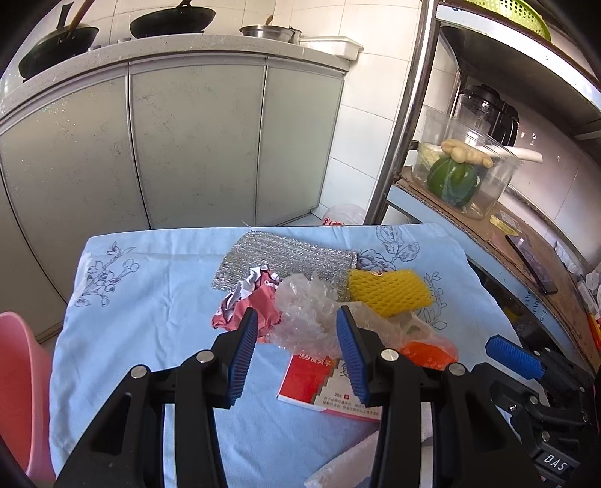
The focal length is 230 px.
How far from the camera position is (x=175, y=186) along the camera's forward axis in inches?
22.62

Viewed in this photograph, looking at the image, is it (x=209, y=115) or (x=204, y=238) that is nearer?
(x=204, y=238)

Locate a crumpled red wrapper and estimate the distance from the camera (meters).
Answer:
(255, 300), 0.152 meters

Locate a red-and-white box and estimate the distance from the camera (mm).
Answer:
[319, 382], 139 mm

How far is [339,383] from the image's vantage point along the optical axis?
5.48 inches

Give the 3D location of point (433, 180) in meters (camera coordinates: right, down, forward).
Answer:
(0.242, -0.133, 0.349)

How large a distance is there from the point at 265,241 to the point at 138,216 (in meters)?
0.525

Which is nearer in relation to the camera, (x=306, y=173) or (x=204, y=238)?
(x=204, y=238)

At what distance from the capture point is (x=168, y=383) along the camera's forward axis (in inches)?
2.58

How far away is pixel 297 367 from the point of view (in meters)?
0.145

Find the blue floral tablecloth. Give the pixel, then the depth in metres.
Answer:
(150, 300), 0.180 metres

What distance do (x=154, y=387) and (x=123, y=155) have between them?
59.2cm

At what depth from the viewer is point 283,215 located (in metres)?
1.010

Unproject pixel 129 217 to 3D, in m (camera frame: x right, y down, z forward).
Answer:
(-0.473, -0.104, 0.517)

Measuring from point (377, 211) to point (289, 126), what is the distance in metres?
0.488

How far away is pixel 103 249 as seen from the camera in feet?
0.639

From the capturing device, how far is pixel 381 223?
1.545 feet

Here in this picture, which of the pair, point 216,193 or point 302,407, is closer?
point 302,407

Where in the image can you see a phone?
(530, 258)

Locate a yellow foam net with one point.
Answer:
(387, 293)

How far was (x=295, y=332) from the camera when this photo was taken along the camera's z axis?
0.126 meters

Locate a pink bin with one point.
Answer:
(18, 393)

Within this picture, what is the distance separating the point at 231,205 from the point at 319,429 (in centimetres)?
74.8
